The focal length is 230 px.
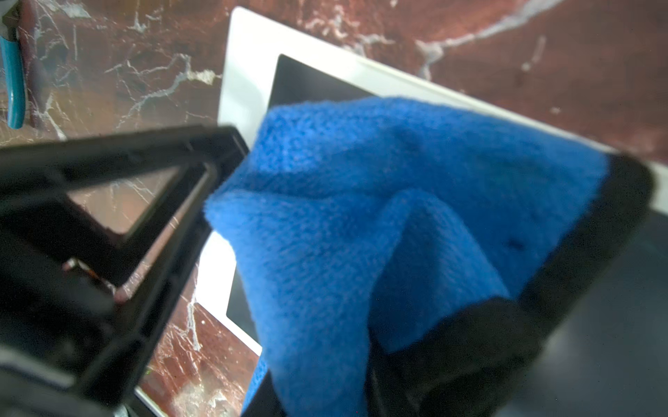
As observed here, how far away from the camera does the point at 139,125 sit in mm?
149

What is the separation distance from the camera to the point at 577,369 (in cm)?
7.0

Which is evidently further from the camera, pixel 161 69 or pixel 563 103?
pixel 161 69

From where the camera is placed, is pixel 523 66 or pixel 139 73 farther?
pixel 139 73

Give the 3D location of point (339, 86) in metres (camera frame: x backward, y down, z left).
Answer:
(-0.086, -0.040, -0.004)

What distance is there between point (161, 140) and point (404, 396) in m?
0.093

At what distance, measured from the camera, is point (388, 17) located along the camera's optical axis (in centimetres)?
7.4

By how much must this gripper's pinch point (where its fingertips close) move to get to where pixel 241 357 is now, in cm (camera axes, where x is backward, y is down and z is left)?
(-6.1, 4.4, 5.9)

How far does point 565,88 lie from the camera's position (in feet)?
0.195

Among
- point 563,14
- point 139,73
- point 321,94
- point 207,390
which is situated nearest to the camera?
point 563,14

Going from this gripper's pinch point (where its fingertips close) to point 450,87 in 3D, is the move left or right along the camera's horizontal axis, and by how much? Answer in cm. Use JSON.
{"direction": "right", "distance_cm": 3.6}

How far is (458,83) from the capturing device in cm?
6.9

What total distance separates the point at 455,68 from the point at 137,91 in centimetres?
17.3

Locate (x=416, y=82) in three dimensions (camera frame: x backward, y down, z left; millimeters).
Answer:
(-74, -36, -28)

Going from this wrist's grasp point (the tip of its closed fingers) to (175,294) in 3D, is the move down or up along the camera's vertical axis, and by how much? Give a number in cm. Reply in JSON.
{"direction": "up", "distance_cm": 2.5}

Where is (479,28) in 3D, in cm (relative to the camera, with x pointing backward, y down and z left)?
(-6.4, -4.5, -4.1)

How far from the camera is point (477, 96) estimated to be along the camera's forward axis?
0.068 meters

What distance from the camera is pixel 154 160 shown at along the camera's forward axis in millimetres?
66

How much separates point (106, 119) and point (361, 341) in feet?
0.713

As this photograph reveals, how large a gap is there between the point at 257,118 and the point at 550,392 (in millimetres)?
141

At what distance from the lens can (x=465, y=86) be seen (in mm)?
69

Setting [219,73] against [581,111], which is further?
[219,73]

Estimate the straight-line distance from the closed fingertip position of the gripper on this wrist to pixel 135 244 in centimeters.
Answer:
9.6

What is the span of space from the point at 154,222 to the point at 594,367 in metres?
0.169

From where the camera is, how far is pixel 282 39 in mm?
91

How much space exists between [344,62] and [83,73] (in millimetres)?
204

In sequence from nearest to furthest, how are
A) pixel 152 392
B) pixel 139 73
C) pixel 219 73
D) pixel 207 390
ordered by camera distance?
1. pixel 219 73
2. pixel 139 73
3. pixel 207 390
4. pixel 152 392
